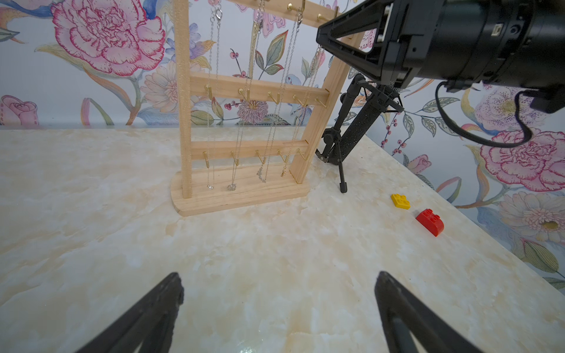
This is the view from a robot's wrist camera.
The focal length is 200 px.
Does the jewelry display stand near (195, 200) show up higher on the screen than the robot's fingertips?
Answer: yes
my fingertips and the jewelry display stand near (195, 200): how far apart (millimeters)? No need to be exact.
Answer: approx. 250 mm
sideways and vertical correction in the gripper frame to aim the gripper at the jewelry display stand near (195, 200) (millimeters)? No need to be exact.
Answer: 131 mm to the left, then 88 mm down
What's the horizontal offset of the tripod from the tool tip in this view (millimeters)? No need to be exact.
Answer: 147 mm to the right
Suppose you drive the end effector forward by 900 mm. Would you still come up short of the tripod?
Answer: no
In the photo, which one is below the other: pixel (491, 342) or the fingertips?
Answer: pixel (491, 342)
